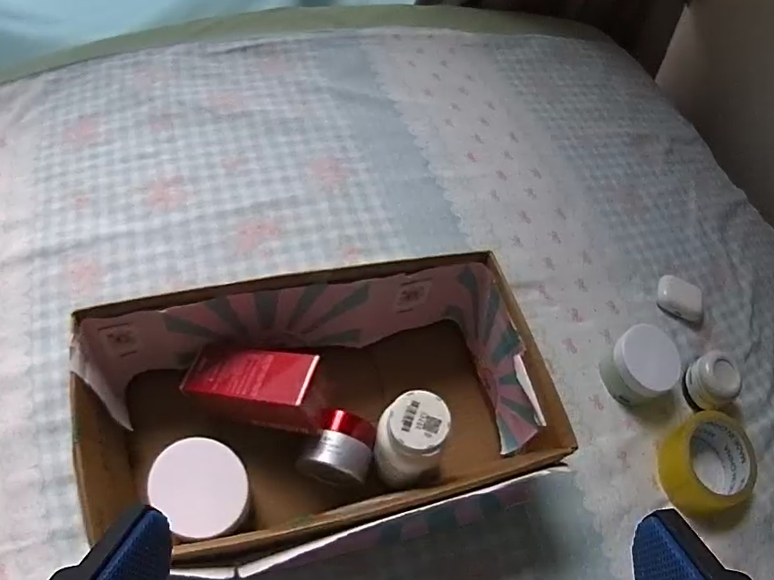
In camera coordinates, the yellow tape roll at <705, 458> has a depth of 0.474 m.
The width of the small red box at <258, 386> is 0.055 m.
The small red box at <258, 386> sits 0.381 m from the camera.
Of the pair the white lid at <198, 483> and the cardboard box at <441, 321>, the one farther out is the cardboard box.
